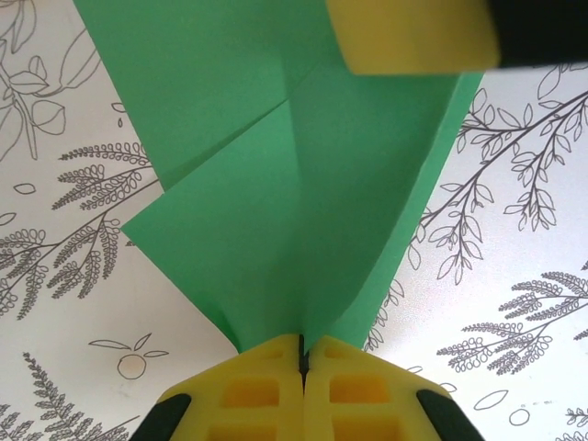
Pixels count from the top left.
**How far must the end effector travel sideways and vertically to aim directly at the green sheet at column 299, row 165?**
Left by 0.001 m / up by 0.044 m

**Need depth of the green sheet at column 299, row 165 from the camera.**
0.095 m

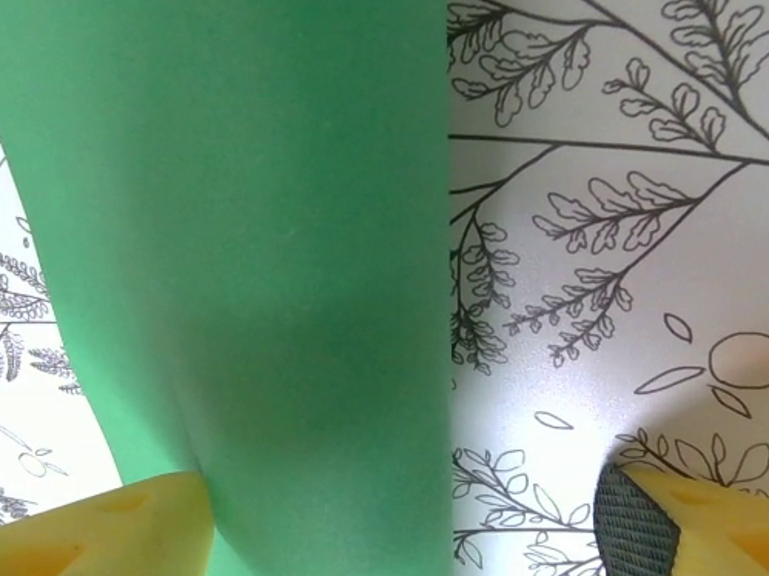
**How far must the end effector travel sideways and vertically to aim directly at the green paper at column 213, row 70?**
Left by 0.022 m / up by 0.063 m

**Need depth of the green paper at column 213, row 70 from the camera.**
0.066 m

